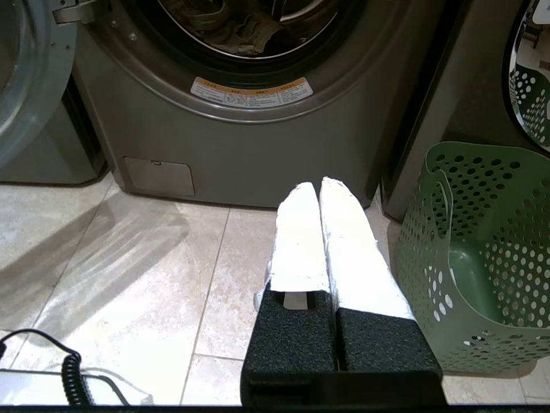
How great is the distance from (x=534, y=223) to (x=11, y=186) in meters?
1.27

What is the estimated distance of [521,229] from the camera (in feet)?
2.52

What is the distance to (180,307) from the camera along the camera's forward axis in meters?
0.81

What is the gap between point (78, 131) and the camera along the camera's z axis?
90.8 centimetres

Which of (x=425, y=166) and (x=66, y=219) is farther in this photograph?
(x=66, y=219)

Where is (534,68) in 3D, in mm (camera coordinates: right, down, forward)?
(423, -225, 594)

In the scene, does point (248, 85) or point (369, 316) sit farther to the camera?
point (248, 85)

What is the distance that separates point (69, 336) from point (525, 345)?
2.713 ft

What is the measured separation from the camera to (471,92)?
0.65 m

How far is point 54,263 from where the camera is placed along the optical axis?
882 millimetres

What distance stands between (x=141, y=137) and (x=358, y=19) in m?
0.51

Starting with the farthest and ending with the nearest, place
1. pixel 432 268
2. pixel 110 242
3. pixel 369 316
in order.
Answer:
pixel 110 242 → pixel 432 268 → pixel 369 316

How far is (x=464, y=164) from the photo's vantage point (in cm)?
73.7

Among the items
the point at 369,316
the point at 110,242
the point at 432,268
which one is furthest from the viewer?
the point at 110,242

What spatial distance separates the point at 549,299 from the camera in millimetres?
670

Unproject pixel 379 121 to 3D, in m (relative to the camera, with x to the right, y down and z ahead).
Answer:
(0.209, -0.168, 0.742)

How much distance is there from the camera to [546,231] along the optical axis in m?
0.70

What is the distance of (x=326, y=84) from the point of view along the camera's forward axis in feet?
2.27

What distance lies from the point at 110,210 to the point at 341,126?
2.056 ft

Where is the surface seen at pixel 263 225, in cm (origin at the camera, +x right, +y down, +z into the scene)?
(-2.8, 4.9, 95.7)

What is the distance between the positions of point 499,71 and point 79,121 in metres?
0.89

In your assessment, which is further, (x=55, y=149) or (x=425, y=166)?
(x=55, y=149)

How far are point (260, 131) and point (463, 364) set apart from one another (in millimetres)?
591
